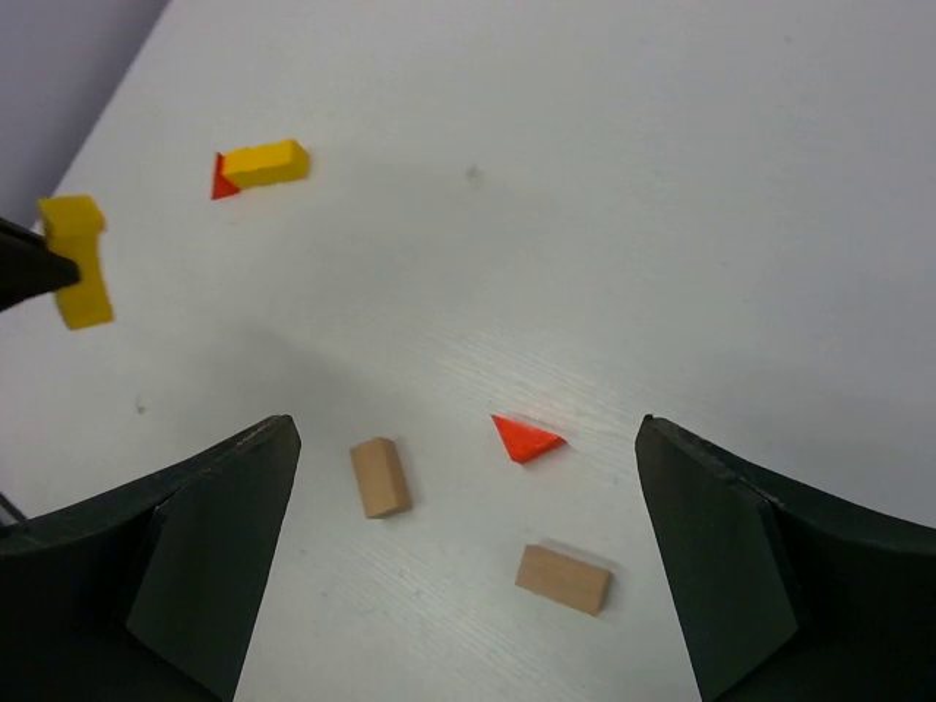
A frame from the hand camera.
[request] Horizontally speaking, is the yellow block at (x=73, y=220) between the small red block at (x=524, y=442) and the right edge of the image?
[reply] no
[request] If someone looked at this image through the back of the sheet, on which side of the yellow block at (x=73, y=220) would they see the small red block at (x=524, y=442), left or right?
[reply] left
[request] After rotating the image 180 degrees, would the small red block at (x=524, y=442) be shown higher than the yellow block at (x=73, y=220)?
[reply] yes
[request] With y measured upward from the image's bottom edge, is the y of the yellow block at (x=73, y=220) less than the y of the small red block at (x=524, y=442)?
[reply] no
